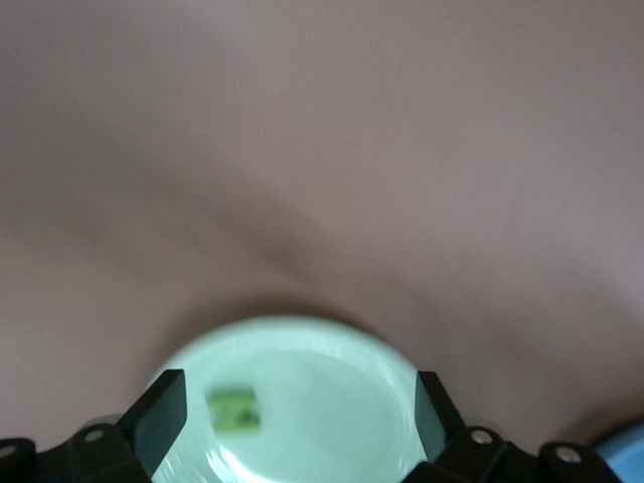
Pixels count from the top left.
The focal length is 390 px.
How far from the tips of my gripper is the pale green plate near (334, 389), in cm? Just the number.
10.3

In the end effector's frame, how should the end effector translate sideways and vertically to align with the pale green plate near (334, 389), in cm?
1.6 right, then 4.3 down

